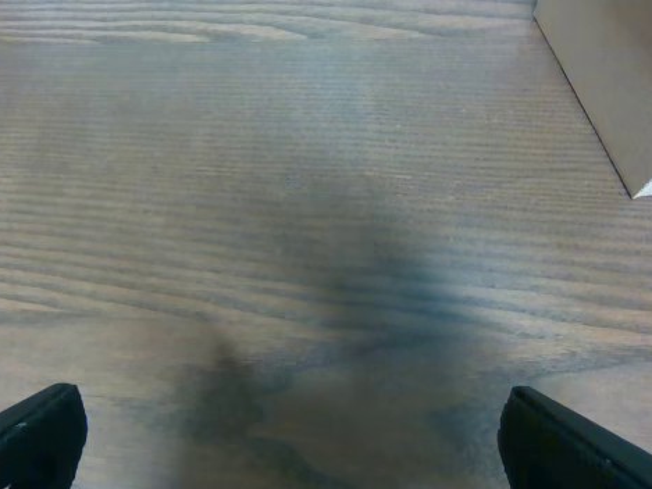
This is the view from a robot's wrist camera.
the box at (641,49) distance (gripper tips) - 20 centimetres
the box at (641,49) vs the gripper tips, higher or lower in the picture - higher
